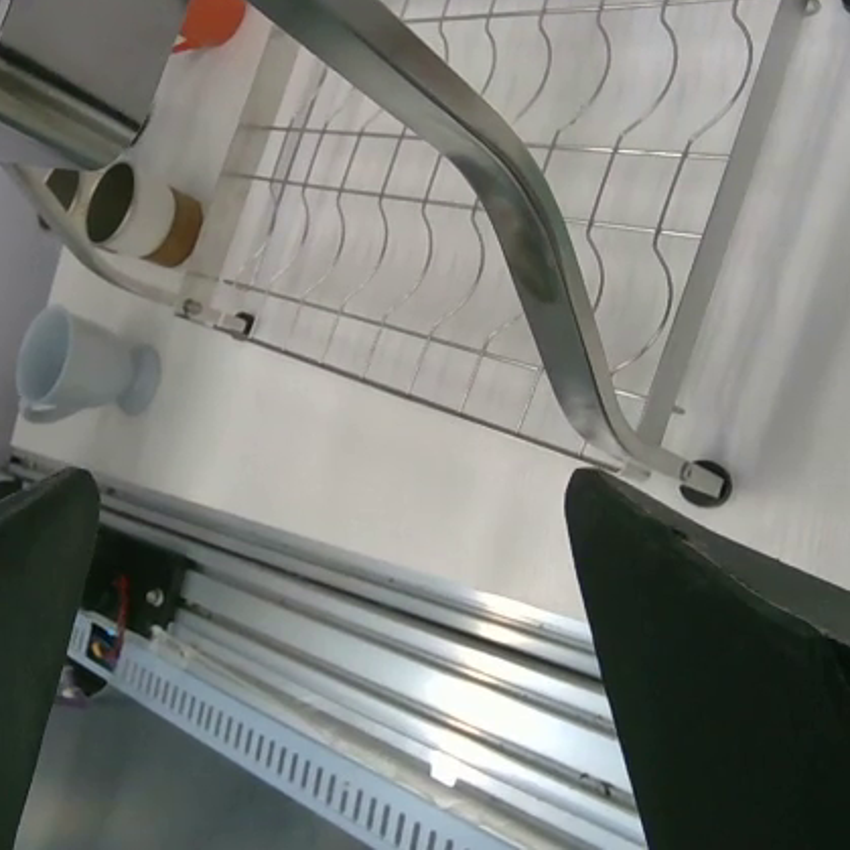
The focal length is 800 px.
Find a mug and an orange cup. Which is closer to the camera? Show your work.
Mug: pixel (76, 368), depth ≈ 64.5 cm
Orange cup: pixel (216, 9), depth ≈ 74.0 cm
Depths: 64.5 < 74.0
Closer to the camera: mug
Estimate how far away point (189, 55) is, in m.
0.795
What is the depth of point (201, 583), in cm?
60.8
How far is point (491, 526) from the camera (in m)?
0.460
